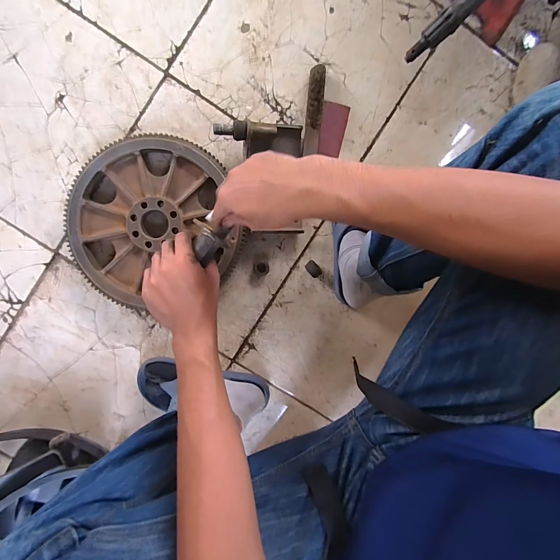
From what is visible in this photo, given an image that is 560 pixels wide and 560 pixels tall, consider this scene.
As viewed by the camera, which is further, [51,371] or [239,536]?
[51,371]

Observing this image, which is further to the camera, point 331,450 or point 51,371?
point 51,371

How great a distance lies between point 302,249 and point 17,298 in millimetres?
572

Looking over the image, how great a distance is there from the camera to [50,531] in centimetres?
27.7

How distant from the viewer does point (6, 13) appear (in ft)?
1.80

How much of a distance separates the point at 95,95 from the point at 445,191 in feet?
2.13

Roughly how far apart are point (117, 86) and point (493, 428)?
0.76m

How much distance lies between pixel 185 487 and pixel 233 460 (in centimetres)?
4.6

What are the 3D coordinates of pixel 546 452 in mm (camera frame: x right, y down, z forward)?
(244, 158, 308)

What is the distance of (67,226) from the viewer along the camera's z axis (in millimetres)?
566

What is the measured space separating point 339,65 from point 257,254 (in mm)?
394

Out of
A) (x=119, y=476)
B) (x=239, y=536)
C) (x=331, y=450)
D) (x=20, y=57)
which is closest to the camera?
(x=239, y=536)

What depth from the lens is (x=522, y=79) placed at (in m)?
0.60

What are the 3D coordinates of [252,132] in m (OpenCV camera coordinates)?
(-0.050, -0.263, 0.557)

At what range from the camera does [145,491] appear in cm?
34.5

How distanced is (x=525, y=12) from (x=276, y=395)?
0.90 meters

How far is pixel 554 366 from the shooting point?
0.29 meters

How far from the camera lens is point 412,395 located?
0.37 metres

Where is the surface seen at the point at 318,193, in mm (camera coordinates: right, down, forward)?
(31, -70, 255)

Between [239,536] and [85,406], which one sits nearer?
[239,536]

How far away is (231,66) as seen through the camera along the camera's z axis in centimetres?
58.9

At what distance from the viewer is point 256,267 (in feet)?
2.07

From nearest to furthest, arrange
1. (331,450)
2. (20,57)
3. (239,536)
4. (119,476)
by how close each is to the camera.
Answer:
(239,536) < (119,476) < (331,450) < (20,57)
